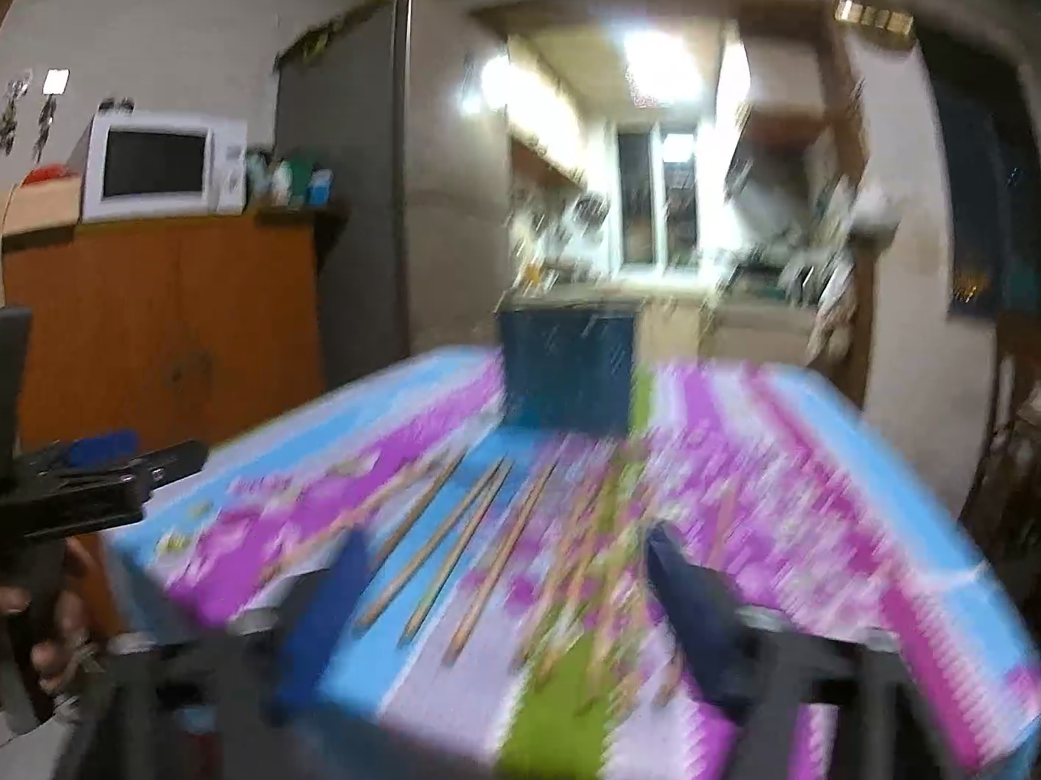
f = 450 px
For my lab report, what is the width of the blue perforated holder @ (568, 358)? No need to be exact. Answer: ~5 in
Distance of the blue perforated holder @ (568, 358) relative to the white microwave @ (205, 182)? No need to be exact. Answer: ~37 in
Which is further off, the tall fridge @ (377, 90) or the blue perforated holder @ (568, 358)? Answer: the tall fridge
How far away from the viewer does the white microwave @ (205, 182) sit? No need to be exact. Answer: ~29 in
